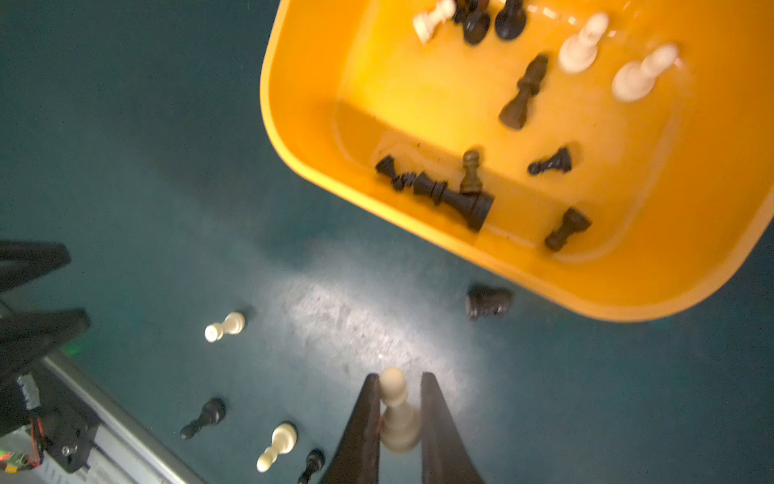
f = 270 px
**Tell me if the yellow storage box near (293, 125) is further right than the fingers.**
Nope.

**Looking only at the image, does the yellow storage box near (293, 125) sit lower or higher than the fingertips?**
Higher.

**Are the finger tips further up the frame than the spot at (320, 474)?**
Yep.

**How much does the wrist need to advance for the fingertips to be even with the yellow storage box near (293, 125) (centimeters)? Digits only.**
11.9

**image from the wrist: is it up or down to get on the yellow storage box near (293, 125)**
up

